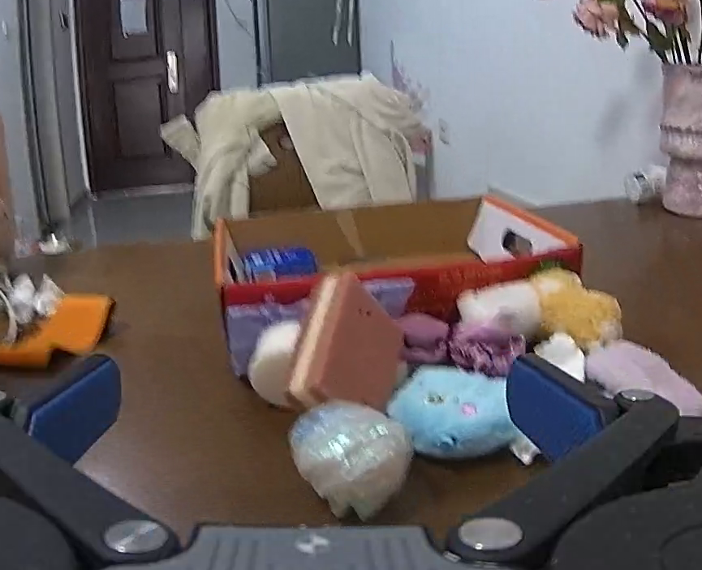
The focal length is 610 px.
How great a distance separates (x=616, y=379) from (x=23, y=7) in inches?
157.26

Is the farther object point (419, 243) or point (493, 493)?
point (419, 243)

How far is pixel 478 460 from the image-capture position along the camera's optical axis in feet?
1.191

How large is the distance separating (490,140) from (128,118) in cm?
366.6

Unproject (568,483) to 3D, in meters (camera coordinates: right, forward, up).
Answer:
(0.029, 0.075, -0.027)

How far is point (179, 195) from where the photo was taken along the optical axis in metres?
4.500

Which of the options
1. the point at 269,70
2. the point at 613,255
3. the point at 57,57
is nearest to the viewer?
the point at 613,255

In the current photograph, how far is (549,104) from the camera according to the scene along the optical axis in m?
1.412

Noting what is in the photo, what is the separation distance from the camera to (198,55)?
14.826ft

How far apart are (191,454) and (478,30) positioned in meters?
1.695

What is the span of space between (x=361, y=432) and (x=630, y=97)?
1062 mm

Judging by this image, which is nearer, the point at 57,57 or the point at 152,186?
the point at 57,57

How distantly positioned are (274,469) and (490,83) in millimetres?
1604

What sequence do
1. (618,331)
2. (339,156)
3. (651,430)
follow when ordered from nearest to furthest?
1. (651,430)
2. (618,331)
3. (339,156)

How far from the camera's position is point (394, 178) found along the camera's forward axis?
53.47 inches

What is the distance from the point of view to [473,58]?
1791 mm

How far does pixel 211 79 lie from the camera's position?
4.599 meters

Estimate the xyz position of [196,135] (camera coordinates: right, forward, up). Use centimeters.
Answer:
(-35.4, 133.0, 34.2)

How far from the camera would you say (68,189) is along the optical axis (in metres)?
4.129

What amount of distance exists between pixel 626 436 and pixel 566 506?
0.89 inches

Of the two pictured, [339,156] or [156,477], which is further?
[339,156]

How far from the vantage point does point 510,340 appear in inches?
17.22

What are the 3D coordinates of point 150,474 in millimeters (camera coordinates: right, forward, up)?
(-124, 357, -123)
